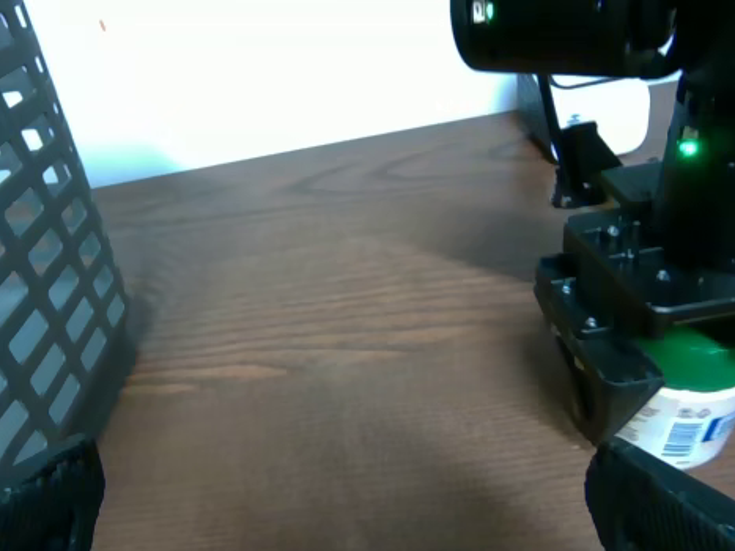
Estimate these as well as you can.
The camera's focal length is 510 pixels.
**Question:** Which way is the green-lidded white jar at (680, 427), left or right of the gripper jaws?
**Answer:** right

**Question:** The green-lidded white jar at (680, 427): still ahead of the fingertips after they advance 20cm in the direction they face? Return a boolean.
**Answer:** False

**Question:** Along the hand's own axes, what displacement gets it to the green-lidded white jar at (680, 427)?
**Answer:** Right by 14.2cm, down by 7.4cm and forward by 9.3cm

